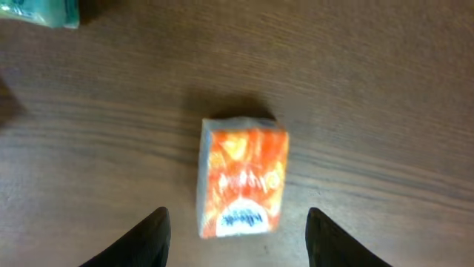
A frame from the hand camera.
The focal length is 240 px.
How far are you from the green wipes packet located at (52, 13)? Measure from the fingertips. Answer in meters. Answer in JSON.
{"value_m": 0.121}
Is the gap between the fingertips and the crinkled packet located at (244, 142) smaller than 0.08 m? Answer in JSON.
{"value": true}
